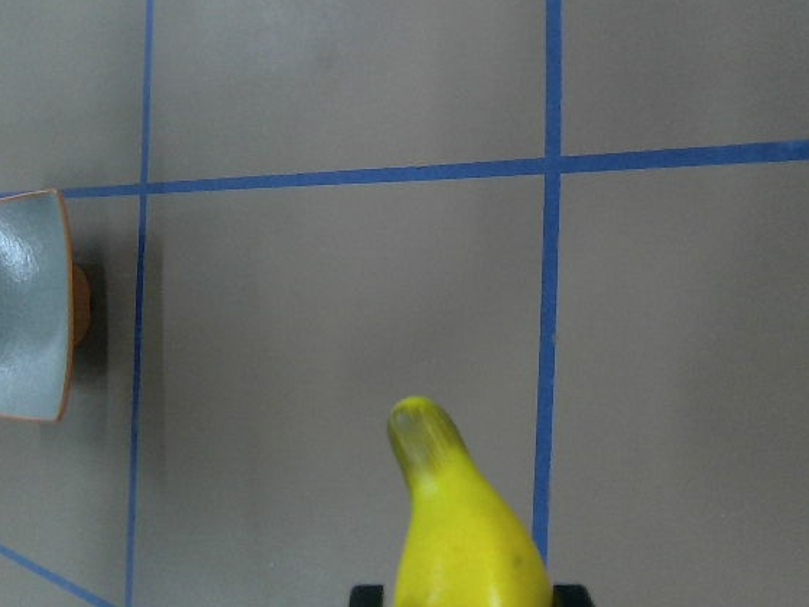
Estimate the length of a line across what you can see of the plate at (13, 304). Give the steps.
Physical size ≈ 21.3 cm
Opposite edges: (20, 194), (26, 420)
Size in pixels = sqrt((26 - 20)^2 + (420 - 194)^2) = 226 px
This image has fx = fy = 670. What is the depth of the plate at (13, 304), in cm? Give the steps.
Distance = focal length * physical size / size in pixels = 670 * 21.3 / 226 = 63.1 cm
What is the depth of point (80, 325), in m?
0.639
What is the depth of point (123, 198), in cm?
63.8
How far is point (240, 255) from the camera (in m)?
0.547
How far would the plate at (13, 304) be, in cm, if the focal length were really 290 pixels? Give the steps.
Distance = focal length * physical size / size in pixels = 290 * 21.3 / 226 = 27.3 cm
